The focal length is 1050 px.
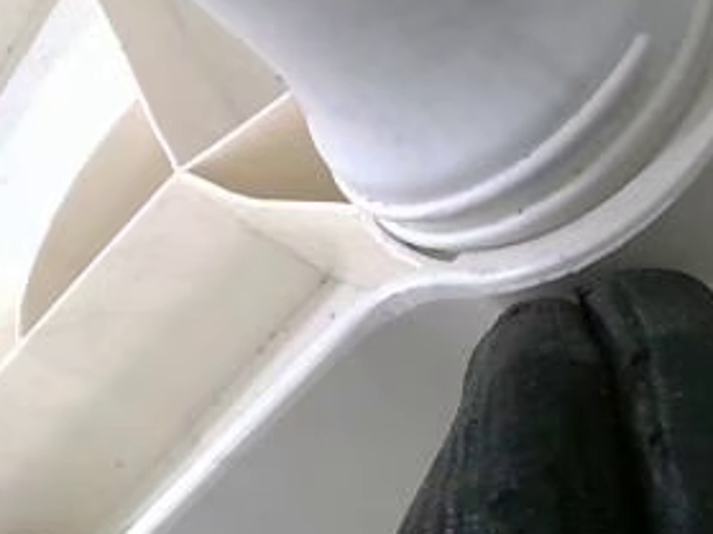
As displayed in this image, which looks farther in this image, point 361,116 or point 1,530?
point 1,530

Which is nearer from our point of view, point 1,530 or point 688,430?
point 688,430

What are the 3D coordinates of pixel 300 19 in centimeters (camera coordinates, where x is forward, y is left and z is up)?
(7.4, 0.4, 1.8)

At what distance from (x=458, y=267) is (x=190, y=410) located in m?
0.079

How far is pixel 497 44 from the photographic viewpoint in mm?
75

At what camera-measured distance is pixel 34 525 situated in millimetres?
157

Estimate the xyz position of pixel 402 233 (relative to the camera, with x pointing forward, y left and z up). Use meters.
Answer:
(0.087, -0.004, 0.003)

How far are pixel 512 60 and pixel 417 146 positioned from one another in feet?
0.033

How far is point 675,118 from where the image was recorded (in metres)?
0.078

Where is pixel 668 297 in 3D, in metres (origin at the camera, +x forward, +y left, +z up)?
(0.081, -0.025, -0.003)

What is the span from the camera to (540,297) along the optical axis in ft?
0.275

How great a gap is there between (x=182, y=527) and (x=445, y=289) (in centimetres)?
3.6

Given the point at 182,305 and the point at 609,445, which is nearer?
the point at 609,445

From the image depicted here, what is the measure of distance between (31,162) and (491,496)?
0.628 feet

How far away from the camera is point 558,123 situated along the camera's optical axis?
76mm

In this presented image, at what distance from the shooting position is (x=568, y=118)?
0.076 metres

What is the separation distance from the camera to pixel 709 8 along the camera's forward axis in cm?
7.8

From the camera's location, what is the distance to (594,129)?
76 millimetres

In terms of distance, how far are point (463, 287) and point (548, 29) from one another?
2.3 cm

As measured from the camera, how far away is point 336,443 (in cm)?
10.2
